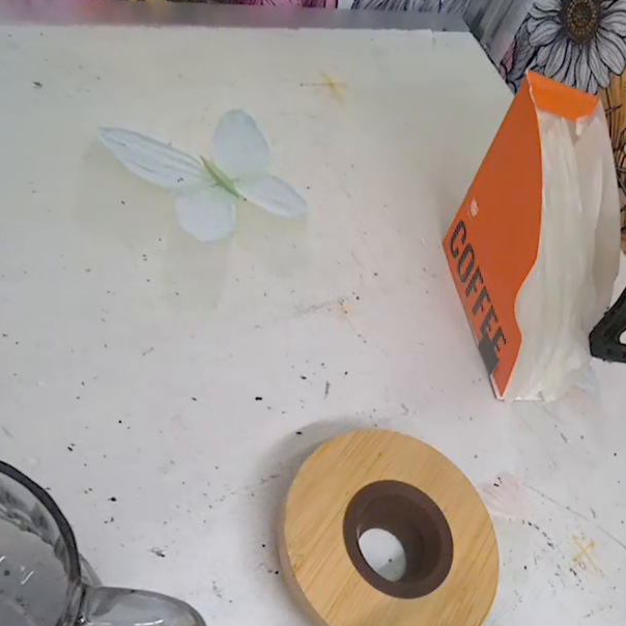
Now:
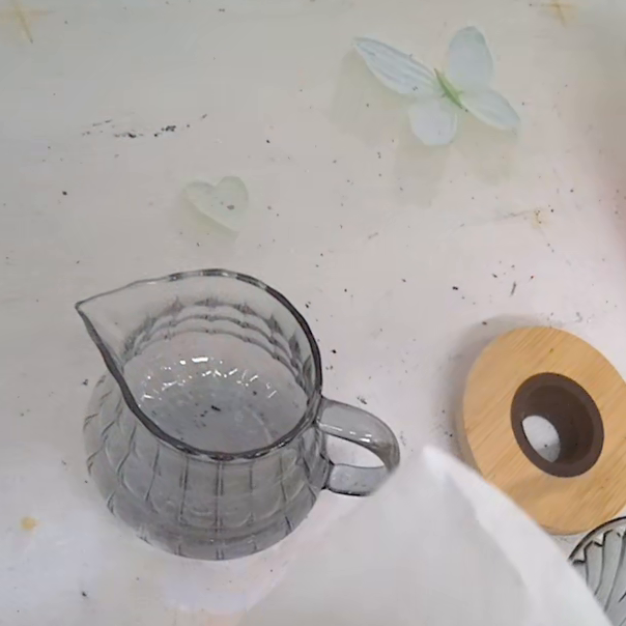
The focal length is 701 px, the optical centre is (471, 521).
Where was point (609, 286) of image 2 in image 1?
[433, 371]
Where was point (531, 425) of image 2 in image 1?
[369, 542]
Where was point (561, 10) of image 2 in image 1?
[335, 88]
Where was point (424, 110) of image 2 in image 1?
[193, 202]
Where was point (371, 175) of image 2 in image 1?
[137, 282]
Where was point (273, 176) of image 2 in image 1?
[5, 297]
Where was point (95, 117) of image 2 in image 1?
out of view
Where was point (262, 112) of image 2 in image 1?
out of view
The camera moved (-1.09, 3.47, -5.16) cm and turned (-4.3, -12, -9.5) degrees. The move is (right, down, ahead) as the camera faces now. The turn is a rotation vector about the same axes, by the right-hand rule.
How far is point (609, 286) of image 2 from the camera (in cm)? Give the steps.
Same point in image 1: (433, 371)
Lens distortion: small, but non-square pixels can throw off triangulation
Depth by eye ≈ 49.1 cm
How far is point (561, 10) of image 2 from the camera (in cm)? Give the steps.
Same point in image 1: (335, 88)
Lens distortion: small, but non-square pixels can throw off triangulation
Depth by eye ≈ 55.0 cm
